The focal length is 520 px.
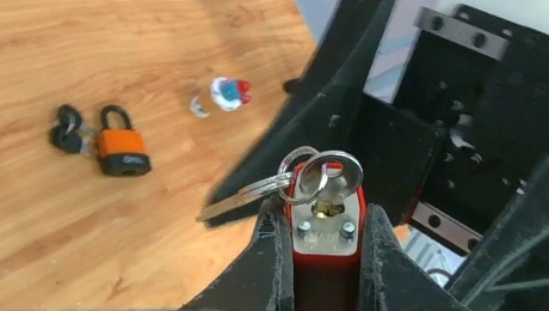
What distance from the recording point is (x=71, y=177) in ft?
1.60

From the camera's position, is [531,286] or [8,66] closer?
[531,286]

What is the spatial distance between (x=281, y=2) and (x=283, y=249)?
768mm

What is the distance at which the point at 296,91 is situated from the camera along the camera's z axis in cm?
20.0

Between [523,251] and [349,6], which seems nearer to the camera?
[523,251]

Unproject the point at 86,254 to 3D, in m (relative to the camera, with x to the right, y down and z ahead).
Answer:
(-0.162, 0.086, 0.473)

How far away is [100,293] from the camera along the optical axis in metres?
0.47

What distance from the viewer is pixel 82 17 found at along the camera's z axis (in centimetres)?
55.3

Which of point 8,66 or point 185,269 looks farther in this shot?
point 185,269

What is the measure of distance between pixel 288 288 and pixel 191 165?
0.51 m

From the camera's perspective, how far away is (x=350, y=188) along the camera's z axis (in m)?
0.12

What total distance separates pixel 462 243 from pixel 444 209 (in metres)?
0.02

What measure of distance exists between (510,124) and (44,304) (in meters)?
0.39

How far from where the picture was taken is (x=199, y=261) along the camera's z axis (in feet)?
1.82

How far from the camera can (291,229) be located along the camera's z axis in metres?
0.12

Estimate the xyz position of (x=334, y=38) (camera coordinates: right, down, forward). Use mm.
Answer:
(25, -47, 207)

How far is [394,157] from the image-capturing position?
8.65 inches

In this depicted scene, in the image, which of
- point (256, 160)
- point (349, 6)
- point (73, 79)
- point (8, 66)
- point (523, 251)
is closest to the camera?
point (523, 251)

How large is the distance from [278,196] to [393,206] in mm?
104

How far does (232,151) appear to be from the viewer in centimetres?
64.2

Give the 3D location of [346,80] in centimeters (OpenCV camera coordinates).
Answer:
(2.9, -3.0, 20.4)

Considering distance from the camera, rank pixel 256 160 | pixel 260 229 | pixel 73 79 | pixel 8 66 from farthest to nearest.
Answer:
pixel 73 79, pixel 8 66, pixel 256 160, pixel 260 229

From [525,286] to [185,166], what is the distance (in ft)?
1.49
